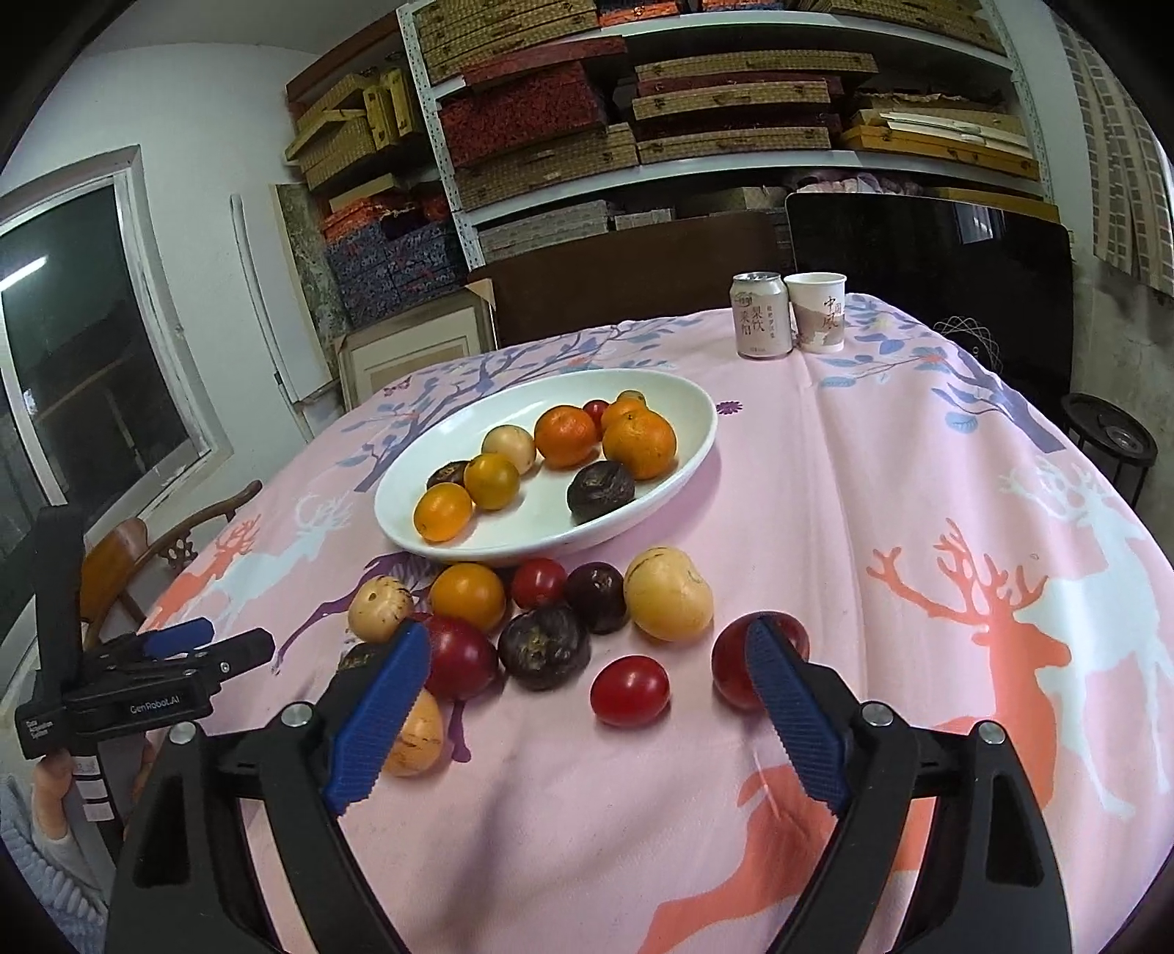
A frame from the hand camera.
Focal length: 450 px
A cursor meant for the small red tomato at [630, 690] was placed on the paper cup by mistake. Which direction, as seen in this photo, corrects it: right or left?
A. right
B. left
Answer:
B
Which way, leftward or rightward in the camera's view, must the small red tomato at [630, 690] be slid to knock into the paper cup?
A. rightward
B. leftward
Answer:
A
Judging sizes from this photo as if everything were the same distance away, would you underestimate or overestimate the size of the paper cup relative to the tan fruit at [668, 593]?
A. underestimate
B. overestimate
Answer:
A
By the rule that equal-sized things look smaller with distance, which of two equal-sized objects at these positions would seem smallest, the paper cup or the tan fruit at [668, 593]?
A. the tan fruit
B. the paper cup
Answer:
B
